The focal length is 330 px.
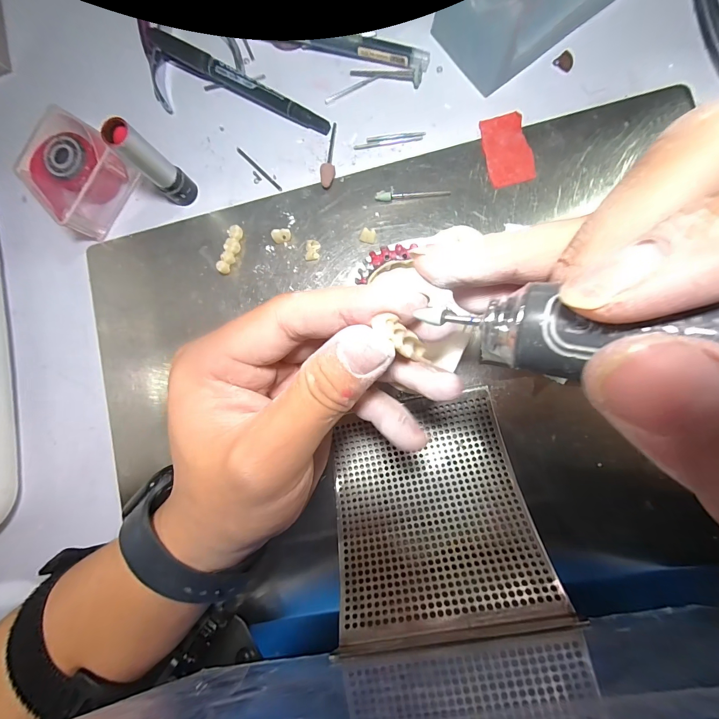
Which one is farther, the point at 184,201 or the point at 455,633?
the point at 184,201

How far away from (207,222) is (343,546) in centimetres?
22.1

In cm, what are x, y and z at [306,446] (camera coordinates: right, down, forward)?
(-1.8, 3.0, 11.6)

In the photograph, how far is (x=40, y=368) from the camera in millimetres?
243

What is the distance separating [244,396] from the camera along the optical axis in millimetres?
125

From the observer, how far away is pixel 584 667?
13.0 cm

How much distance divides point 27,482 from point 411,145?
354 mm

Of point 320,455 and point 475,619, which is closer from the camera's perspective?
point 475,619

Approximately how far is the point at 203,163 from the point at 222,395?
7.62 inches

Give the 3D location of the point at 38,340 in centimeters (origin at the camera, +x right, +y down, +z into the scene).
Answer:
(-23.4, -1.3, 24.3)

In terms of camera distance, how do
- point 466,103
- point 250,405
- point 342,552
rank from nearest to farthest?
point 250,405 → point 342,552 → point 466,103

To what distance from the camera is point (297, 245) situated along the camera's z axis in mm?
221

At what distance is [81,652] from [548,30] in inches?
16.06

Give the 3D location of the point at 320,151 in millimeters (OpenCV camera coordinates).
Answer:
(-26, -139, 223)

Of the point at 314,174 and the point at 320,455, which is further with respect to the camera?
the point at 314,174

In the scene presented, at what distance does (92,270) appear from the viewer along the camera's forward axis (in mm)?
241

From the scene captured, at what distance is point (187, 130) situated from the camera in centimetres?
23.5

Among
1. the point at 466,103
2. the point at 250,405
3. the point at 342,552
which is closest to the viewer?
the point at 250,405

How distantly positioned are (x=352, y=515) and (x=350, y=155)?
0.22 meters

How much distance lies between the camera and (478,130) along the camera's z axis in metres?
0.21

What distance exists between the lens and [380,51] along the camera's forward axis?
0.21 metres

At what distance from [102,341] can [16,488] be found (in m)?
0.12

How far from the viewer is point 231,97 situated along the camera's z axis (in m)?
0.23
